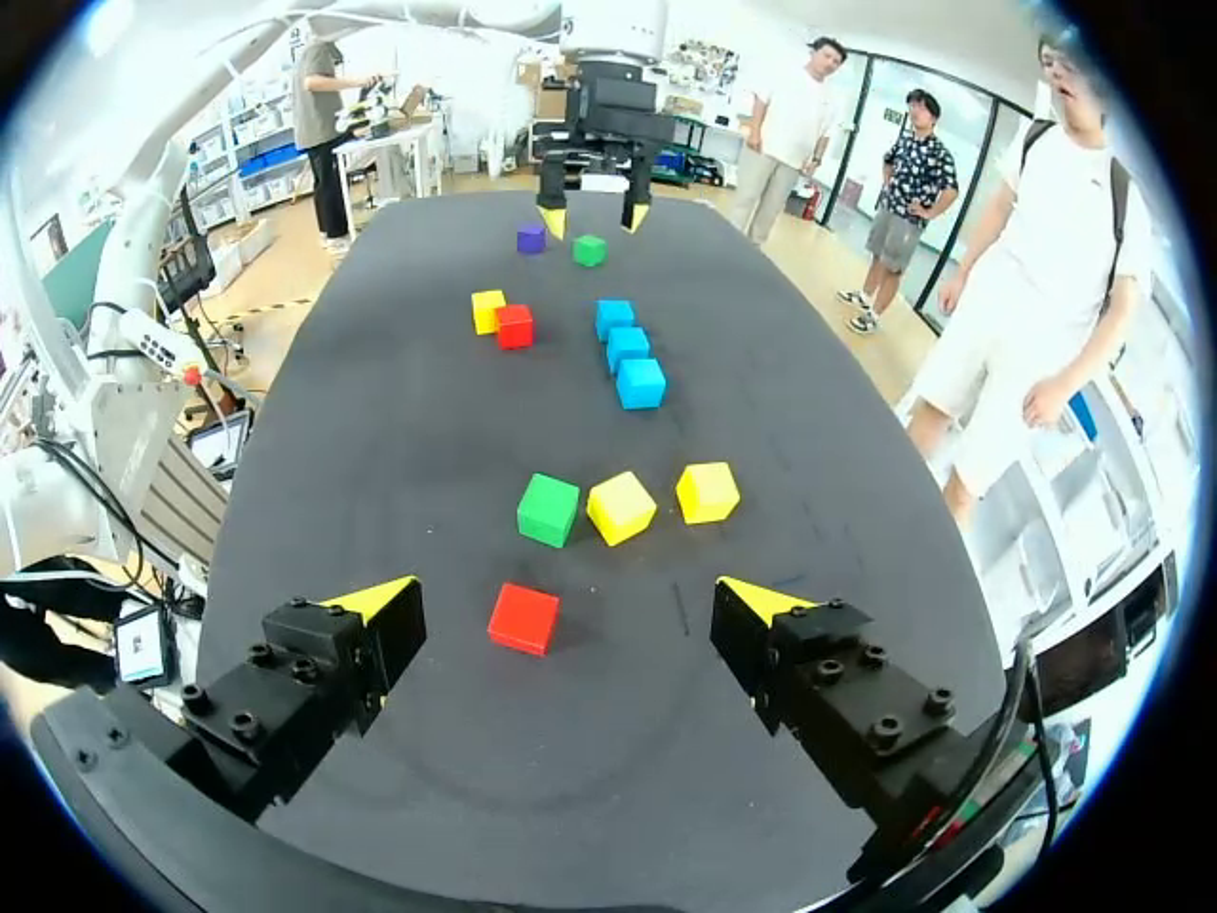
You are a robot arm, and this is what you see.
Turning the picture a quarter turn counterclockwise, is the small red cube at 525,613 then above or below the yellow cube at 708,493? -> Below.
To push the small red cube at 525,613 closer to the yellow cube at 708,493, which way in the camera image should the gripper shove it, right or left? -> Right.
